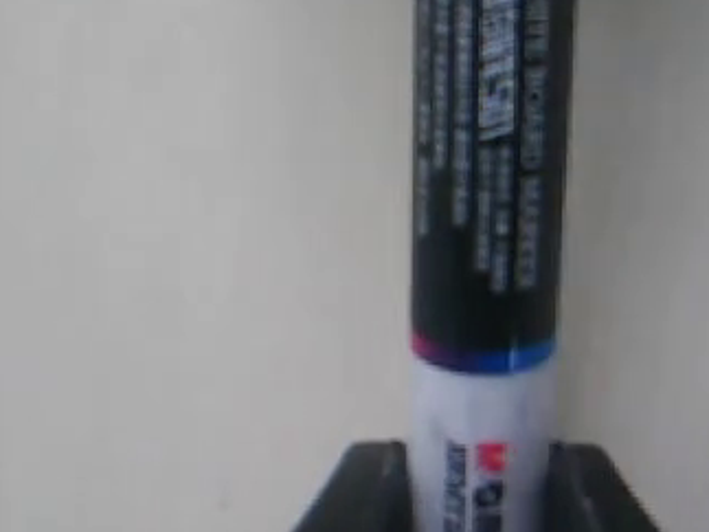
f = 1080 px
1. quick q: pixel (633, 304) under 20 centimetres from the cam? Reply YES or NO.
YES
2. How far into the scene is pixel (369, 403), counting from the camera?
The estimated depth of pixel (369, 403) from the camera is 15.7 centimetres.
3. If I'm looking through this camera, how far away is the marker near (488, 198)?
The marker near (488, 198) sits 9.0 centimetres from the camera.
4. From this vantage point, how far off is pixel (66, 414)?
Relative to the camera, pixel (66, 414) sits at a depth of 20.3 centimetres.
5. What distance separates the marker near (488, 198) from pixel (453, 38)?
The Euclidean distance from the marker near (488, 198) to pixel (453, 38) measures 1.4 centimetres.
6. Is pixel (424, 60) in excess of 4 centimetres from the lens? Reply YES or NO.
YES
